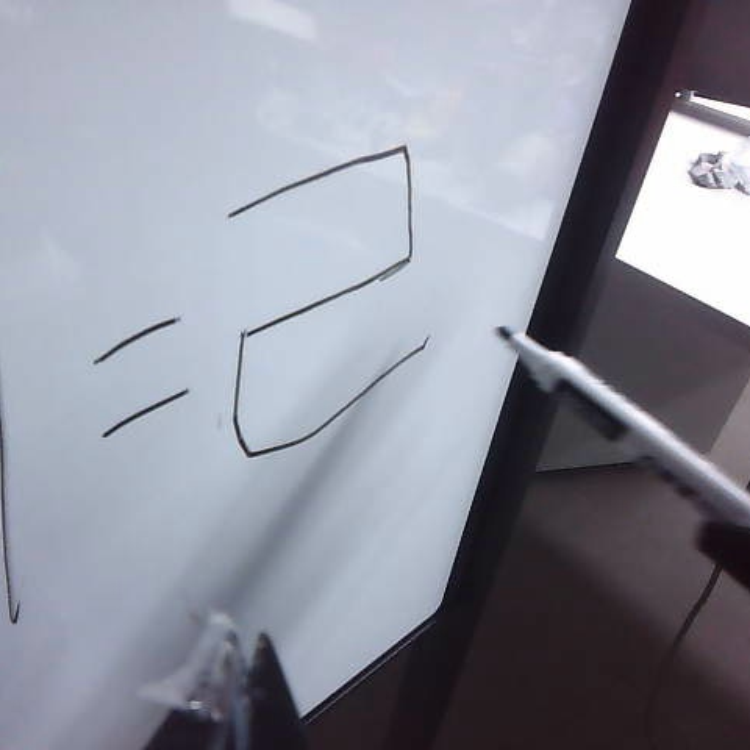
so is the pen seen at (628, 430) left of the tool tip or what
no

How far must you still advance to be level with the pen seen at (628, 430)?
approx. 14.6 cm

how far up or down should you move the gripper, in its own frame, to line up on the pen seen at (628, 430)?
down: 5.8 cm

